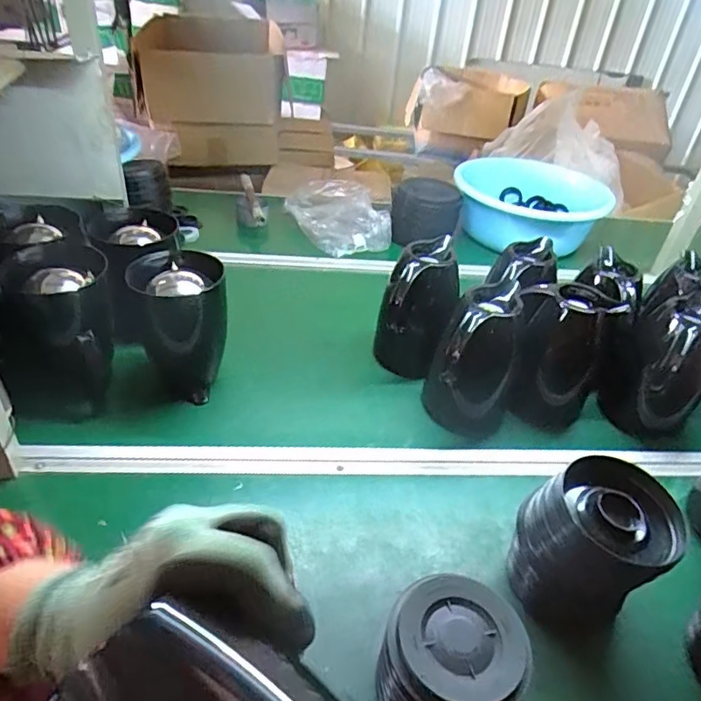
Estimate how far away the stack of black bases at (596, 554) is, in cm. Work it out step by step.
Opposite edges: (522, 607), (659, 482)
True size: about 19.8 cm
Apparent size = sqrt((659 - 522)^2 + (607 - 482)^2) = 185 px
Focal length: about 540 px
Distance = focal length * true size / apparent size = 540 * 19.8 / 185 = 57.8 cm
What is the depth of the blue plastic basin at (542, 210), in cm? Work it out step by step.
Opposite edges: (457, 188), (616, 201)
True size: about 39.8 cm
Apparent size = sqrt((616 - 457)^2 + (201 - 188)^2) = 160 px
Distance = focal length * true size / apparent size = 540 * 39.8 / 160 = 134.3 cm
